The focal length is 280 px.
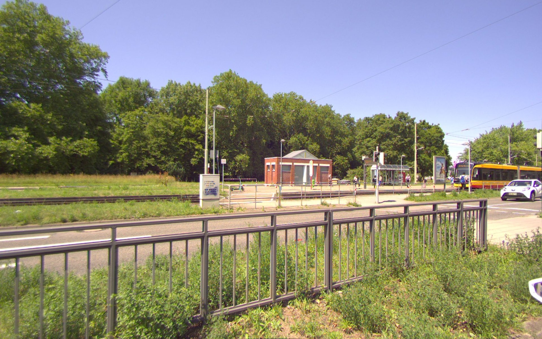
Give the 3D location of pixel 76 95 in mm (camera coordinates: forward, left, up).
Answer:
(40172, 28399, 10517)

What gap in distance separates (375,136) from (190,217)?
5721 centimetres

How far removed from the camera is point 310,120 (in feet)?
226

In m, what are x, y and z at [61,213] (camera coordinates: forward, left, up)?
(8.68, 6.59, -1.26)

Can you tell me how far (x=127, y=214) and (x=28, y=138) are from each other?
111 feet

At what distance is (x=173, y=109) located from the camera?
58.3 m

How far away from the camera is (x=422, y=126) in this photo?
78.9 metres

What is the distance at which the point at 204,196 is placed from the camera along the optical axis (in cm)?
1133

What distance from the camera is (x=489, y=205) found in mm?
14667

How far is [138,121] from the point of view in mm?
57777

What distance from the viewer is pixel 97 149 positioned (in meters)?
42.8

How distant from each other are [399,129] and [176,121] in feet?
151

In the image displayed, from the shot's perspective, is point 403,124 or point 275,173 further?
point 403,124

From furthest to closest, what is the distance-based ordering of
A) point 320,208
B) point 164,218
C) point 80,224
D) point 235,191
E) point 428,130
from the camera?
1. point 428,130
2. point 235,191
3. point 320,208
4. point 164,218
5. point 80,224

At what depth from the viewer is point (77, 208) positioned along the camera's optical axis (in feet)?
31.1

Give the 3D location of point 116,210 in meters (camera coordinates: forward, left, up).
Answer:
(9.52, 5.36, -1.29)

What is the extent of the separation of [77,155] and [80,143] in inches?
82.6

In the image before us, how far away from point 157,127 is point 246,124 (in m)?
17.9

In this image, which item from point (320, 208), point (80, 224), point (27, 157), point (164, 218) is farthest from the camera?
point (27, 157)

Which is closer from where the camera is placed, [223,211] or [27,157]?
[223,211]

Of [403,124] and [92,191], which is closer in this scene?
[92,191]

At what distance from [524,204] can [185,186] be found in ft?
74.9

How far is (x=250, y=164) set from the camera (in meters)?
59.5
